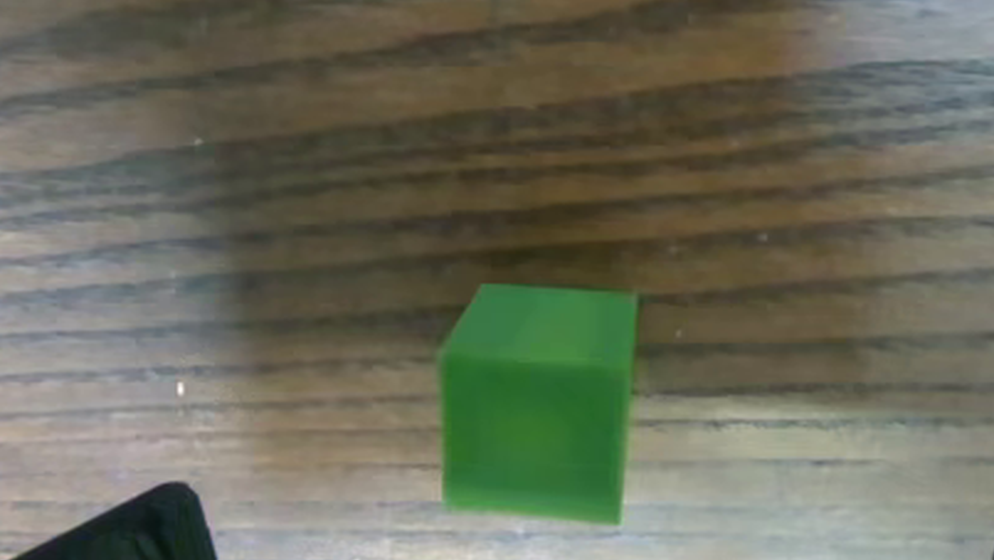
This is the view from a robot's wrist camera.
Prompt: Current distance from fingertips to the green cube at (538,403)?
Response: About 1.9 cm.

